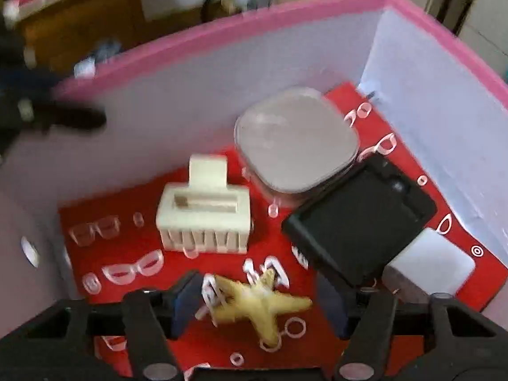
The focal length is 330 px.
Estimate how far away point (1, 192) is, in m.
0.15
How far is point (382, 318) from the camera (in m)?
0.08
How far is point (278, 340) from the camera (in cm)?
17.4
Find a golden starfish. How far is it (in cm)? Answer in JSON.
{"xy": [263, 305], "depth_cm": 17.8}
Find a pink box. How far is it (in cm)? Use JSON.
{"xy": [486, 71], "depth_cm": 15.4}
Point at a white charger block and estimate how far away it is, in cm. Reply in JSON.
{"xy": [430, 267], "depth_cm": 17.2}
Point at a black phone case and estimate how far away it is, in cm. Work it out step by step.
Location: (359, 223)
Endpoints: (328, 188), (396, 256)
Span in the image = sqrt((396 - 328)^2 + (256 - 188)^2) = 96 px
Actual span: about 6.0 cm
Depth = focal length * actual span / span in the image = 330 * 6.0 / 96 = 20.6 cm
